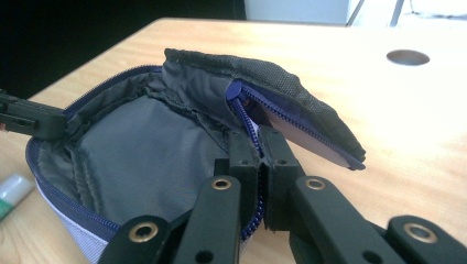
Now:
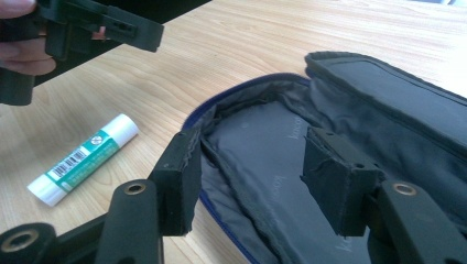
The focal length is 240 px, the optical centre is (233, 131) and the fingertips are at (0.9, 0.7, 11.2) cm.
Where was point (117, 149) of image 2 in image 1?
[9, 208]
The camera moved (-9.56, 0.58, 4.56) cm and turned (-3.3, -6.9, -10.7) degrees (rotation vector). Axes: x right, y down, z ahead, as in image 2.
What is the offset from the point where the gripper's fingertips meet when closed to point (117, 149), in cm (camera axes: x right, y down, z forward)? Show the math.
Match in image 1: (9, 208)
Lens distortion: small
Without the rotation = (9, 208) rotated by (3.3, 6.9, 10.7) degrees = (52, 151)
Parallax in x = 52 - 117 = -65 px
Pixels from centre = 52 - 233 = -181 px
Depth = (focal length * move right - pixels from centre * move ahead) / parallax = (240 * (-9.56) - (-181) * 4.56) / (-65) = (-2294.4 - (-825.36)) / (-65) = -1469.04 / (-65) = 22.6 cm
Right of the camera = (x - centre x) * depth / focal length = (117 - 233) * 22.6 / 240 = -10.9 cm
Down from the camera = (y - centre y) * depth / focal length = (149 - 131) * 22.6 / 240 = 1.7 cm
From the fingertips = (right, down, depth) - fingertips = (-10.9, 1.7, 22.6) - (0.9, 0.7, 11.2) = (-11.8, 1.0, 11.4) cm
Between the fingers? no
